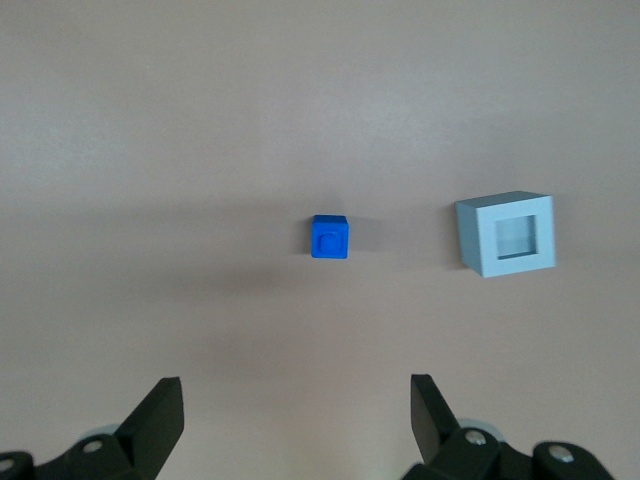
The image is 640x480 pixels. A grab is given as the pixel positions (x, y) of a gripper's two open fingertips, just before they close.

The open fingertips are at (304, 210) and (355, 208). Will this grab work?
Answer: No

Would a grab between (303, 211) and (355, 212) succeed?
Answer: No

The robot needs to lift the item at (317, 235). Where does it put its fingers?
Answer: [[304, 237], [355, 237]]

